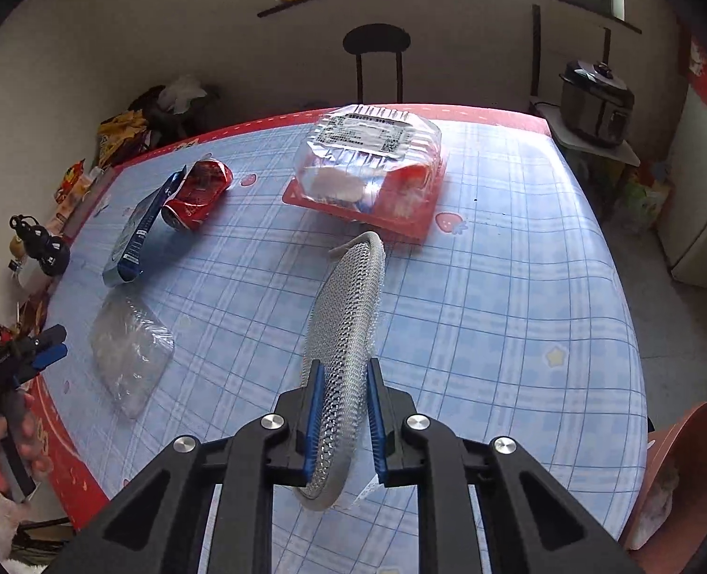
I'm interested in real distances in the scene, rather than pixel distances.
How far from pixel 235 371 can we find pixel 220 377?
0.056 feet

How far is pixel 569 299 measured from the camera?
171 mm

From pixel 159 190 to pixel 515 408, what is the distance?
442mm

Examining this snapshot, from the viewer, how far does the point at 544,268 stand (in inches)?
7.74

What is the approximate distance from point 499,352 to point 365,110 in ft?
0.77

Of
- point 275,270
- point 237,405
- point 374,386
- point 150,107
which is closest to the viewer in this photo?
point 374,386

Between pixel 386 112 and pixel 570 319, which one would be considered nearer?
pixel 570 319

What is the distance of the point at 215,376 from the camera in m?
0.23

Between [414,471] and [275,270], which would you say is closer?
[414,471]

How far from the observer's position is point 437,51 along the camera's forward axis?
811mm

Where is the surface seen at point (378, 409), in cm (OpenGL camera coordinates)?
(0.8, -3.8, -8.3)

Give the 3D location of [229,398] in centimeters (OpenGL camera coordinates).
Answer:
(-10.4, -9.3, -21.4)

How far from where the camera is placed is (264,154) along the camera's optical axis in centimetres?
38.5

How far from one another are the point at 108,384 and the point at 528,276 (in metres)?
0.43

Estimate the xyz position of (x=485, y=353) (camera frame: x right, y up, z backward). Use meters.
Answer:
(0.093, -0.046, -0.185)

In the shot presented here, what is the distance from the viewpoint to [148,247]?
0.36 m

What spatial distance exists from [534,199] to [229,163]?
425 mm

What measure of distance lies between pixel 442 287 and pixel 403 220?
0.205 ft

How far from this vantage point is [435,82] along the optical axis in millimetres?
946

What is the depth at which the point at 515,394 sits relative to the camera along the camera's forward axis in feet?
0.54

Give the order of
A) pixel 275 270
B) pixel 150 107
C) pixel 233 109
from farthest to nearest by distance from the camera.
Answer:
pixel 233 109 > pixel 150 107 > pixel 275 270

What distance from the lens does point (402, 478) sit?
0.06m

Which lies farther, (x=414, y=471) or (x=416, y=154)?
(x=416, y=154)
